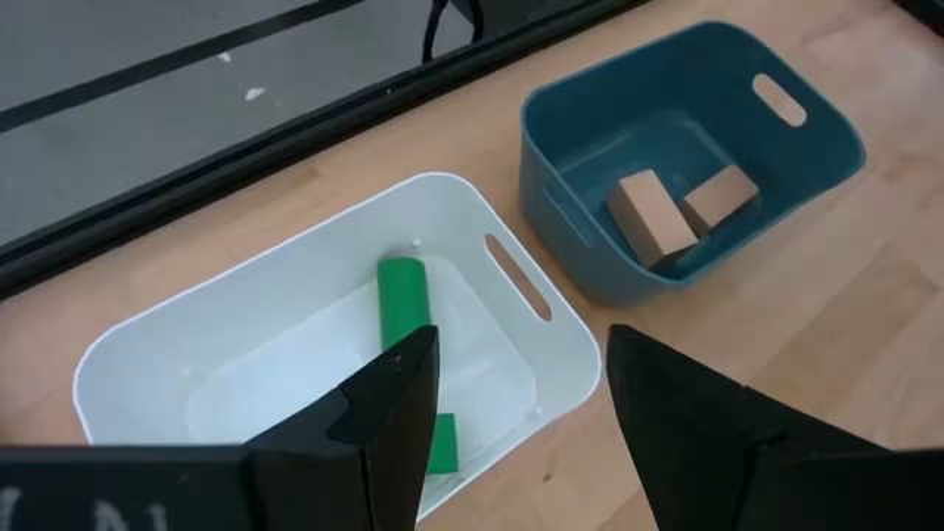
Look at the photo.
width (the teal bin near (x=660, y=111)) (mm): 211
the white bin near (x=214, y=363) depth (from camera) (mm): 267
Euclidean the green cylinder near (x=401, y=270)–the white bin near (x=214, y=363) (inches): 4.6
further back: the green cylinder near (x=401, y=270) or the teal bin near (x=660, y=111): teal bin
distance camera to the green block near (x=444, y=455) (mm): 245
